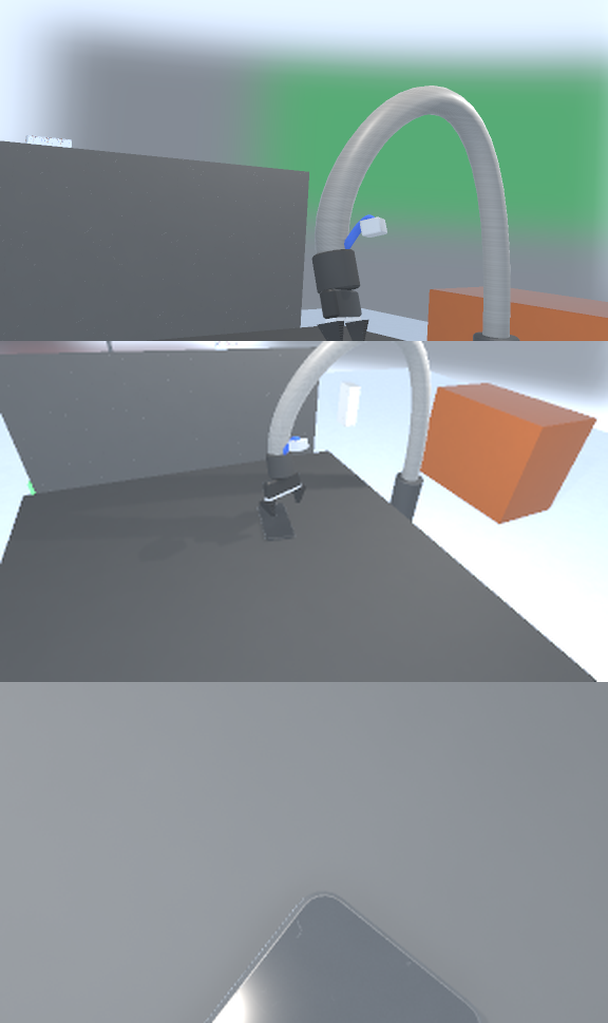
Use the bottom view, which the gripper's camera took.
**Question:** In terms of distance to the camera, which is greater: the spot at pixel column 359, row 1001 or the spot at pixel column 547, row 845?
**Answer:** The spot at pixel column 547, row 845.

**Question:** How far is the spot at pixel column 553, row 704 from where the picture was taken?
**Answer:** 10.1 inches.

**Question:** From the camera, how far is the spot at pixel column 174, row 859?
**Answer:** 8.5 inches.

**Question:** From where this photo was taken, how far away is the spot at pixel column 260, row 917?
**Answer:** 8.5 inches.

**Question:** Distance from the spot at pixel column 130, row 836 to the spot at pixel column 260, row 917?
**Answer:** 2.2 inches.

